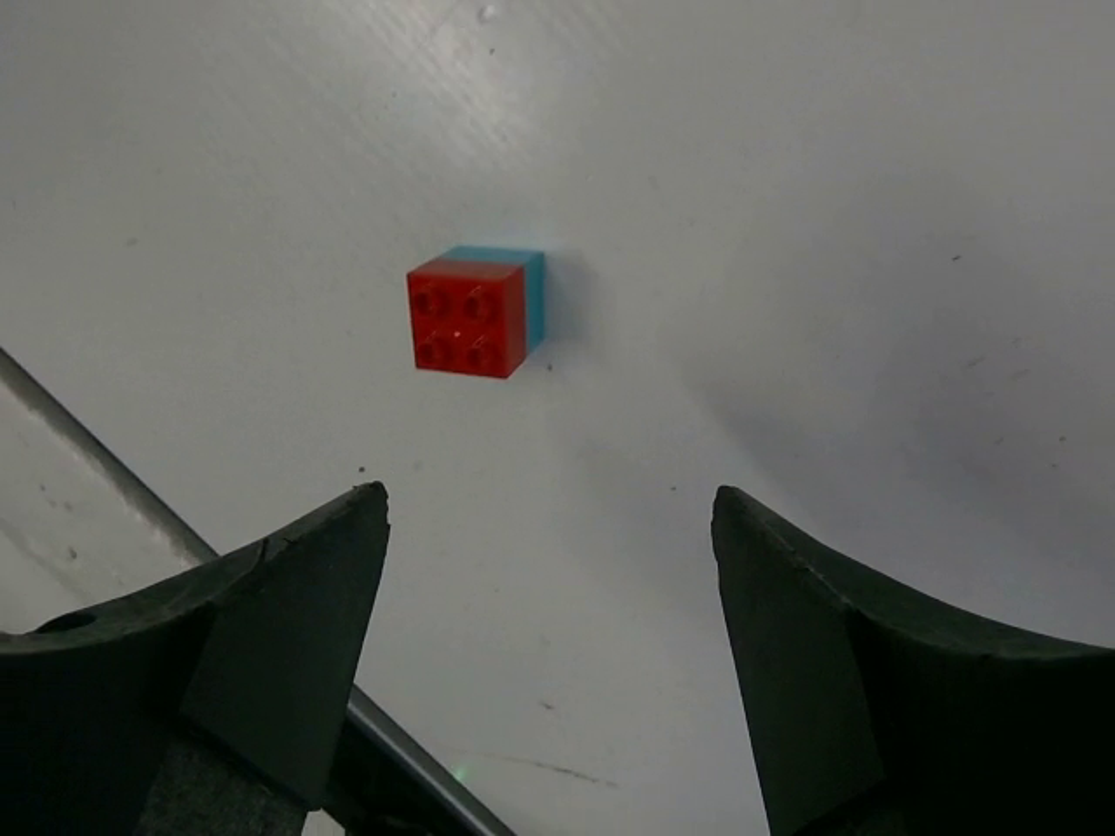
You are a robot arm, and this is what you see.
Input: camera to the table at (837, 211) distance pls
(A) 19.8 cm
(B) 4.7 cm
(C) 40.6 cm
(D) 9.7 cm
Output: (A)
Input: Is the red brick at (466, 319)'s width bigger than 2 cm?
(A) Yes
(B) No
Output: (A)
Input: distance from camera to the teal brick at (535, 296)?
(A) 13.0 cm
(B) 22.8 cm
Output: (B)
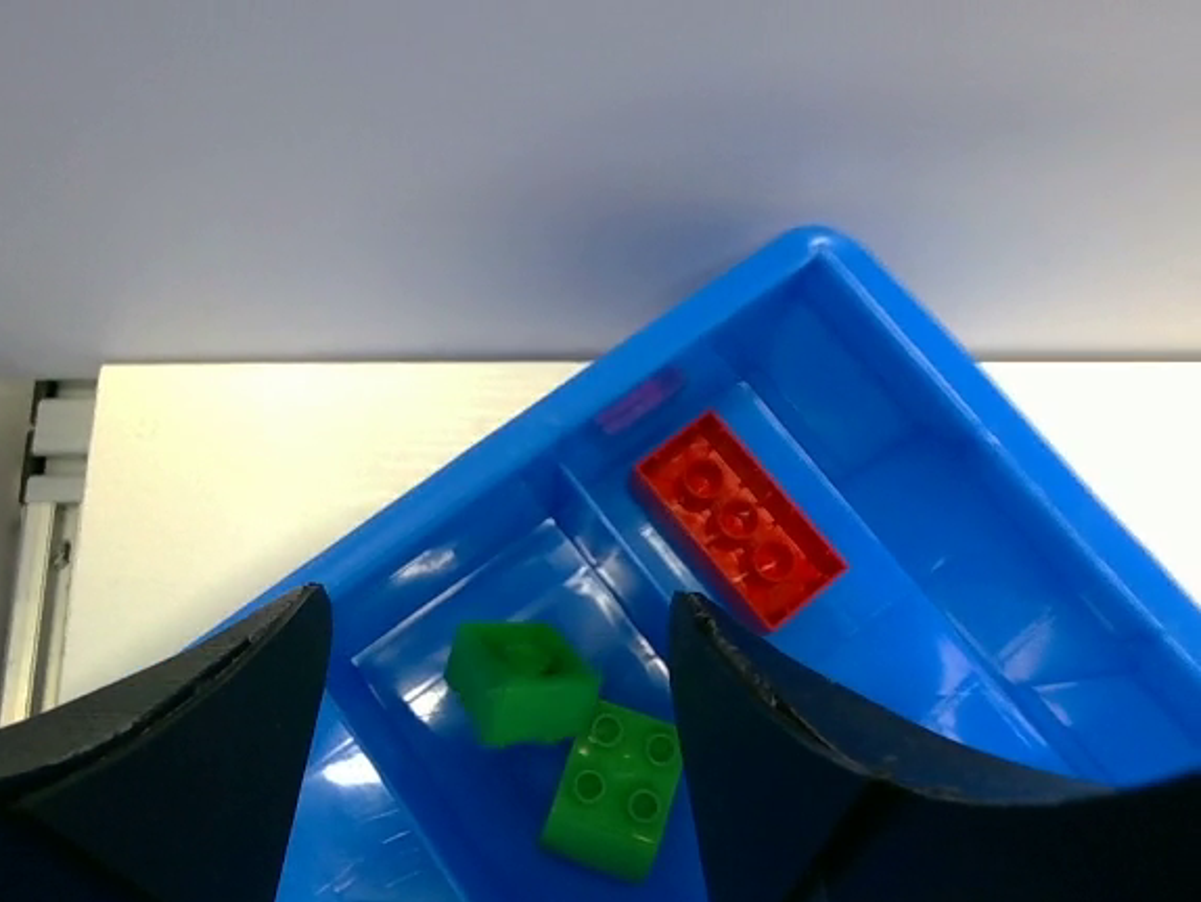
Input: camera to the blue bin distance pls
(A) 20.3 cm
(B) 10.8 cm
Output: (A)
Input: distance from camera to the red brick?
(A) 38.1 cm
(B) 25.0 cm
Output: (B)
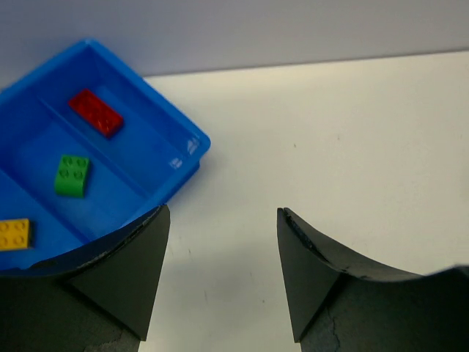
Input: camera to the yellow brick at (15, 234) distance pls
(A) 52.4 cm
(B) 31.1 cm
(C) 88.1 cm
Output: (B)
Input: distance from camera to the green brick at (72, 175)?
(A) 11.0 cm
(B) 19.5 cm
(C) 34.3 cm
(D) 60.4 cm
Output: (C)
